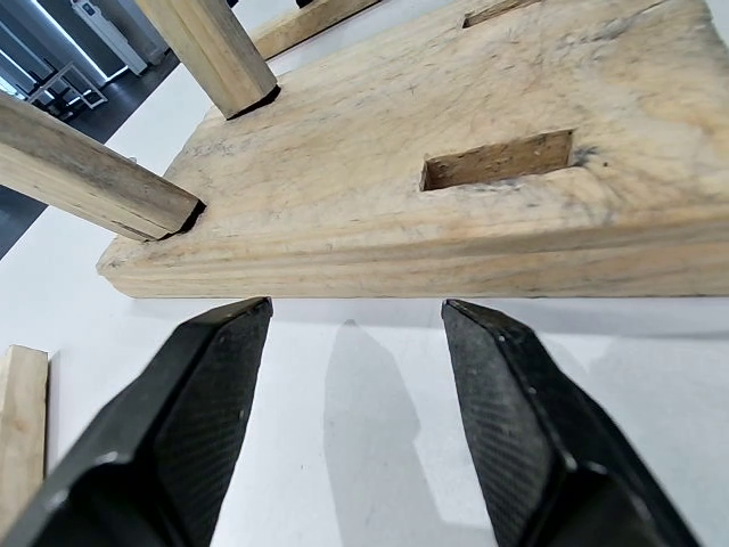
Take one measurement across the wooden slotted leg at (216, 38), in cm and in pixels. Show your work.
Physical size ≈ 3.7 cm
Opposite edges: (184, 63), (237, 22)
Apparent size = √((237 - 184)² + (63 - 22)²) = 67 px
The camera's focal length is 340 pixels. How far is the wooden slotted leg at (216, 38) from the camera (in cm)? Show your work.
Depth = focal length · physical size / apparent size = 340 · 3.7 / 67 = 18.8 cm
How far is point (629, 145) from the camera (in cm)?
7.8
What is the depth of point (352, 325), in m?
0.13
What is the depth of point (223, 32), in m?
0.18
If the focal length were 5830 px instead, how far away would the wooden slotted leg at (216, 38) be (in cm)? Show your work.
Depth = focal length · physical size / apparent size = 5830 · 3.7 / 67 = 322.0 cm
